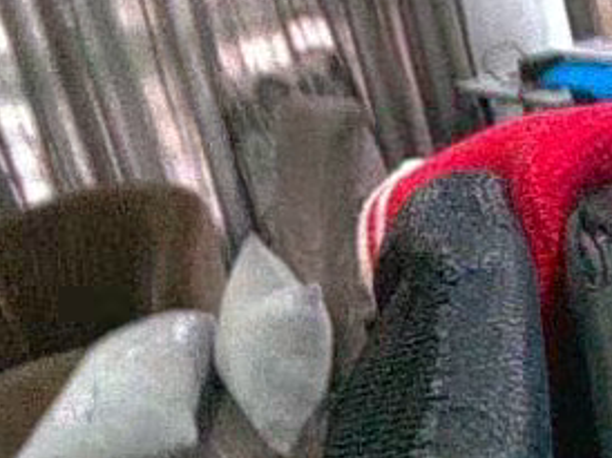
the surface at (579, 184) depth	9 cm
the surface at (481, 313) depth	7 cm
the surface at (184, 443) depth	136 cm
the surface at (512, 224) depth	8 cm
